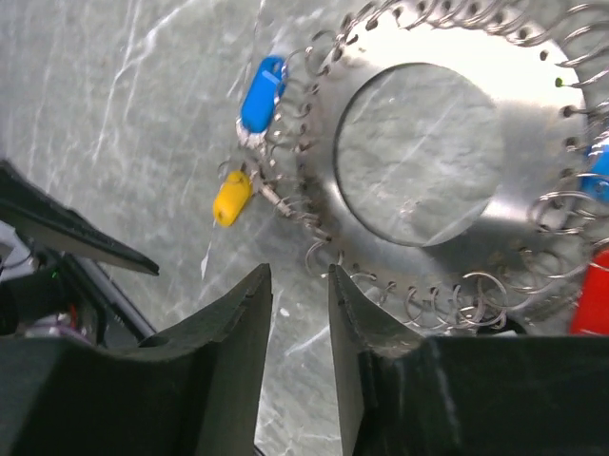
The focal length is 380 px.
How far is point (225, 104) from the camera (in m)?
0.253
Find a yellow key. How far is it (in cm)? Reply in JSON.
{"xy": [235, 192], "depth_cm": 25.6}
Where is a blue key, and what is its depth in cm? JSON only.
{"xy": [257, 109], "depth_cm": 23.0}
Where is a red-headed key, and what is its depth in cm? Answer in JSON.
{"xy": [591, 320], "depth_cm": 14.4}
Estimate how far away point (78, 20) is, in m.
0.357
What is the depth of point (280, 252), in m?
0.247
